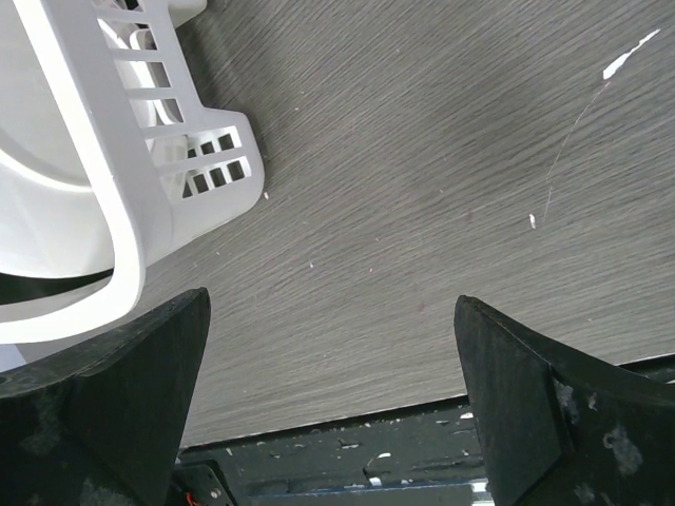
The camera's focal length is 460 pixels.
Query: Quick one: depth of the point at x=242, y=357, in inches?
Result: From the viewpoint of this photo, the point at x=242, y=357 is 16.7 inches away.
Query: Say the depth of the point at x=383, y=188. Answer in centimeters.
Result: In this image, the depth of the point at x=383, y=188 is roughly 29.4 centimeters.
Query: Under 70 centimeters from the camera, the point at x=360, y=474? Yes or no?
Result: yes
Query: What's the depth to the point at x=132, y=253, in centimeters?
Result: The distance from the camera to the point at x=132, y=253 is 20.4 centimeters.
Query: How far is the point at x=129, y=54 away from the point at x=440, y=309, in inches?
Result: Measured in 3D, the distance from the point at x=129, y=54 to the point at x=440, y=309 is 9.1 inches.
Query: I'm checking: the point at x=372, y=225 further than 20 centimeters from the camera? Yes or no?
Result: yes
